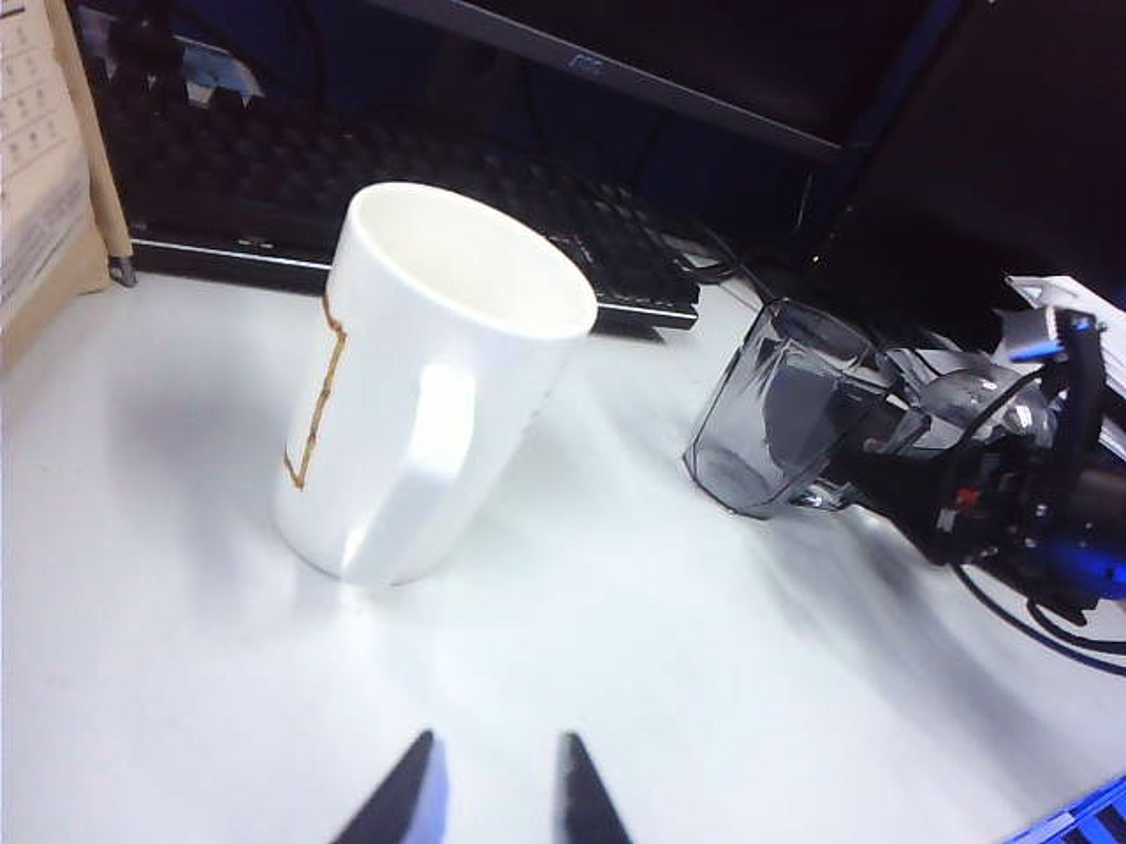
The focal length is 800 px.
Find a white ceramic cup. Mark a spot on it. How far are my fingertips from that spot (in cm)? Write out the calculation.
Where the fingertips would meet: at (499, 744), depth ≈ 9.5 cm
White ceramic cup: at (454, 320), depth ≈ 22.0 cm
Ahead = object depth - fingertip depth = 22.0 - 9.5 = 12.5 cm
Right of the fingertips ≈ -2.5 cm
Down from the fingertips ≈ -6.6 cm
Straight-line distance = sqrt(ahead^2 + right^2 + down^2) = sqrt(12.5^2 + (-2.5)^2 + (-6.6)^2) = 14.4 cm
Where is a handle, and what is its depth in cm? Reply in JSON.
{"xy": [377, 549], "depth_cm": 24.3}
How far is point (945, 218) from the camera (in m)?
0.722
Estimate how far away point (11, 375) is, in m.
0.289
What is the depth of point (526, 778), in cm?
25.9
